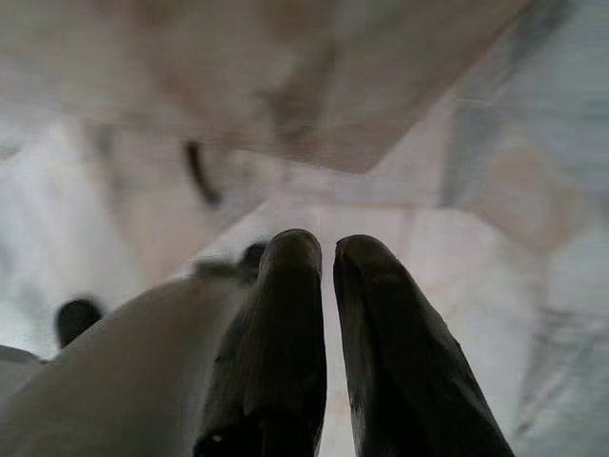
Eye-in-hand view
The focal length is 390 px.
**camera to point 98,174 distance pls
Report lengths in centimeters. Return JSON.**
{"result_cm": 61.4}

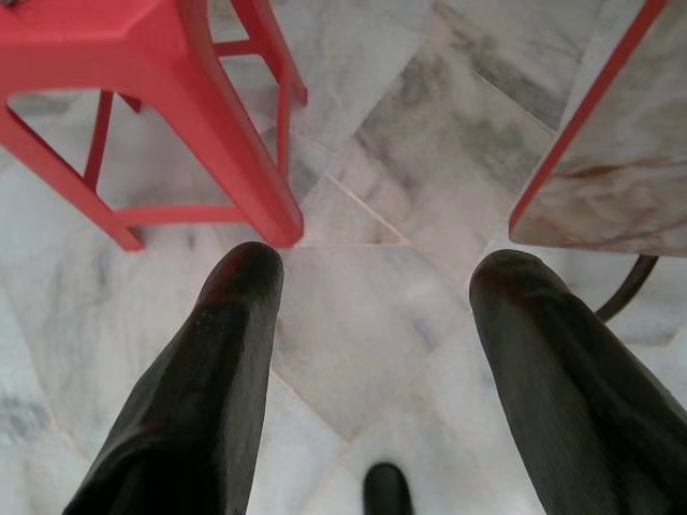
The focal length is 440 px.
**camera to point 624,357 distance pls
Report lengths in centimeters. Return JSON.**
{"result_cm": 6.4}

